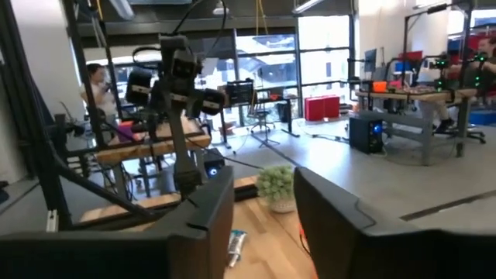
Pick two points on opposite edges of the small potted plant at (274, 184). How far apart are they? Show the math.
Real size ~ 13.8 cm
Edges: (273, 166), (277, 212)
Size in the image = sqrt((277 - 273)**2 + (212 - 166)**2) = 46 px
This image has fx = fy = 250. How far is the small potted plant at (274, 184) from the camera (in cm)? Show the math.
Distance from the camera = focal length * real size / size in the image = 250 * 13.8 / 46 = 75.0 cm
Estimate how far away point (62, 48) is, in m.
3.469
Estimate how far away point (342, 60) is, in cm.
544.4
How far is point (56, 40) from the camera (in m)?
3.437
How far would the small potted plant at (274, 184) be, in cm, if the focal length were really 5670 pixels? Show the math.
Distance from the camera = focal length * real size / size in the image = 5670 * 13.8 / 46 = 1701.0 cm
